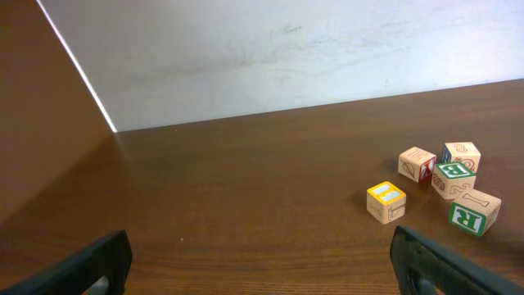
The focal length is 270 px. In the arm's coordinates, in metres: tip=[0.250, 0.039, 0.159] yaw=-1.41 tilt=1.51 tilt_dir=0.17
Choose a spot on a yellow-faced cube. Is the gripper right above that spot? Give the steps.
Yellow-faced cube: pixel (386, 197)
Where the gripper would land: below the image
Offset right in the image ≈ 0.112 m
Offset up in the image ≈ 0.159 m
Image right, in the arm's axes = (cos(yaw), sin(yaw)) = (cos(-1.41), sin(-1.41)) = (0.160, -0.987)
Image up, in the arm's axes = (-sin(yaw), cos(yaw)) = (0.987, 0.160)
Move = offset right · image right + offset up · image up = 0.112 · (0.160, -0.987) + 0.159 · (0.987, 0.160) = (0.175, -0.085) m
Target = tip + move = (0.250, 0.039) + (0.175, -0.085) = (0.425, -0.046) m
Distance to move = √(0.175² + (-0.085)²) = 0.195 m
Lined up (within 0.02 m)? 0.195 ≥ 0.02, so no
